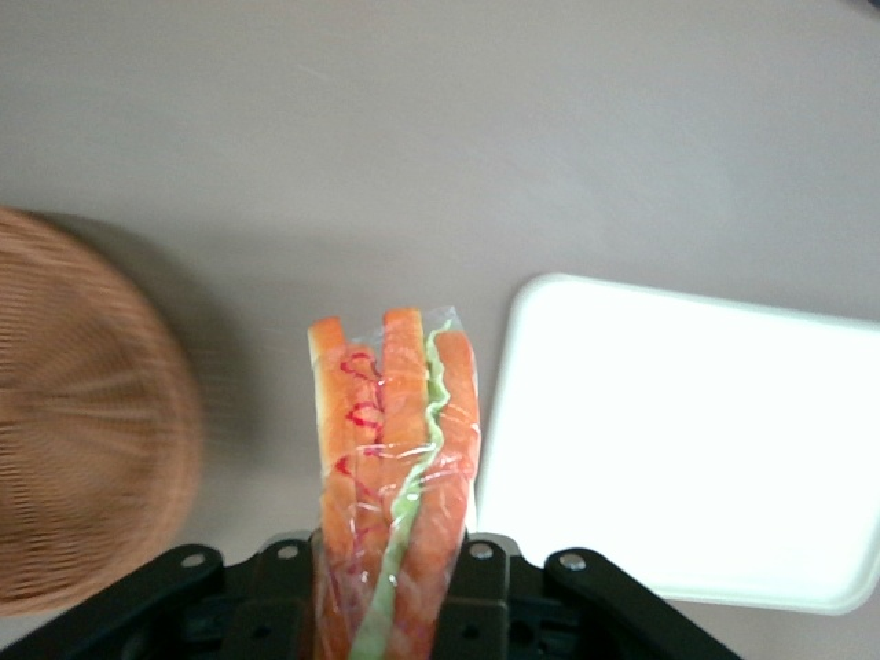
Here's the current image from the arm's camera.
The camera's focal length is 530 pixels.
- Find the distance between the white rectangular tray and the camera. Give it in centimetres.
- Roughly 45.1 centimeters.
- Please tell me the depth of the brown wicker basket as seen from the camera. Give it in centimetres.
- Roughly 39.5 centimeters.
